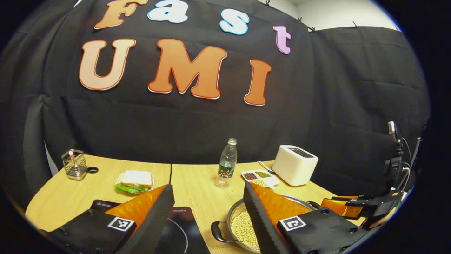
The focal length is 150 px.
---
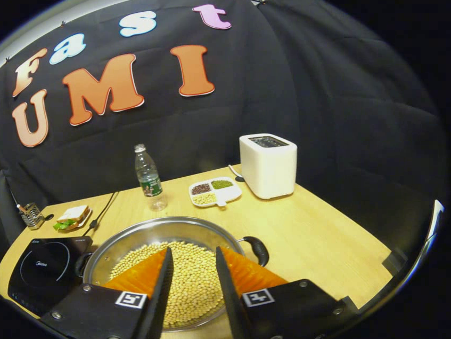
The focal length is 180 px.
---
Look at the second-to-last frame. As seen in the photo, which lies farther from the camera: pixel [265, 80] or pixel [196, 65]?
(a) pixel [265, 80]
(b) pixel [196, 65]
a
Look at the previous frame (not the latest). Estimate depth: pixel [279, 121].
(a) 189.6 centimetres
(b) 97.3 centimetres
b
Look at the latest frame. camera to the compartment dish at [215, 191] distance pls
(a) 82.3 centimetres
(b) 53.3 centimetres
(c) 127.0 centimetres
b
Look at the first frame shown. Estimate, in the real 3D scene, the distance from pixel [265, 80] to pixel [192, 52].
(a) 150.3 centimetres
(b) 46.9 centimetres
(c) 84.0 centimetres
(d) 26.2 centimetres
b
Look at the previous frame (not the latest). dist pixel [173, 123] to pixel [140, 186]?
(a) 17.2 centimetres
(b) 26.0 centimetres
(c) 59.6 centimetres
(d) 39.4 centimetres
d
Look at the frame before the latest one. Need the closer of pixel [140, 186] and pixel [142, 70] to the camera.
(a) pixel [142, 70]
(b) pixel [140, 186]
b
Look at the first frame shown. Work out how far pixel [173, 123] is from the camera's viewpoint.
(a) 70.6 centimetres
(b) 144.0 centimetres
a
